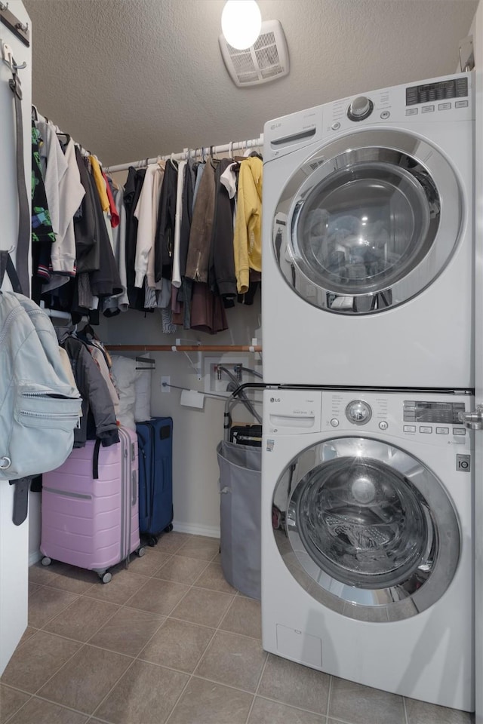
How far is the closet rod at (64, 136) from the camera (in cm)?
151.5
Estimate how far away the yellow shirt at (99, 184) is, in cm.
173.2
